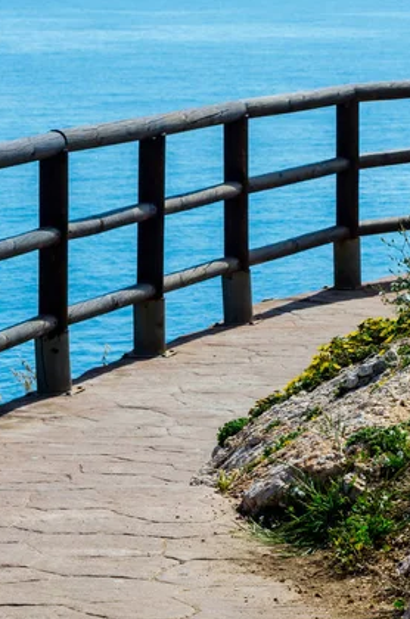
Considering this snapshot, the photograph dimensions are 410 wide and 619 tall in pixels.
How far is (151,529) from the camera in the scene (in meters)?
9.83

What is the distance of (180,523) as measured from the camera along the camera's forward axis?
9.92 meters

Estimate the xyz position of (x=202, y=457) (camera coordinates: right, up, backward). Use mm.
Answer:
(-10, -676, -11713)

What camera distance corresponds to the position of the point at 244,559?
30.3 feet

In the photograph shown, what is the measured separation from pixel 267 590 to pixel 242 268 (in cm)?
830

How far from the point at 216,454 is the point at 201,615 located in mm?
3280

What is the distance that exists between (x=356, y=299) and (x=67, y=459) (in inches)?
254

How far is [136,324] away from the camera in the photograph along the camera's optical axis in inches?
617

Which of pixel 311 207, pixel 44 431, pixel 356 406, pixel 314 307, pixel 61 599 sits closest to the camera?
pixel 61 599

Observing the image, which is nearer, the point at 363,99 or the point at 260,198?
the point at 363,99

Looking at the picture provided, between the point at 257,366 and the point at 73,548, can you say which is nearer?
the point at 73,548

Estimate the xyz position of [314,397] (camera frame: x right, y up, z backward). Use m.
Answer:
(0.49, -0.39, -11.46)

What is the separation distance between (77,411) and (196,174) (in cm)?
6305

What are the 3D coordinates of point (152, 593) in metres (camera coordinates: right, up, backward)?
(-0.18, -0.96, -8.69)

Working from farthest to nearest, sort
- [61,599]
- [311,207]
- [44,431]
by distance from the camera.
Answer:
[311,207] > [44,431] > [61,599]

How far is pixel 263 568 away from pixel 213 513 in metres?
1.06

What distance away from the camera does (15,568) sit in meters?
9.13

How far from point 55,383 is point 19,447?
2.03m

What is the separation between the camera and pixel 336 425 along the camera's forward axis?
398 inches

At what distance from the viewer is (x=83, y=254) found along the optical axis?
61445 mm

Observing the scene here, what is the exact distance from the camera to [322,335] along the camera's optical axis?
16004 mm

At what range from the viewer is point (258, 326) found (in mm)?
16763
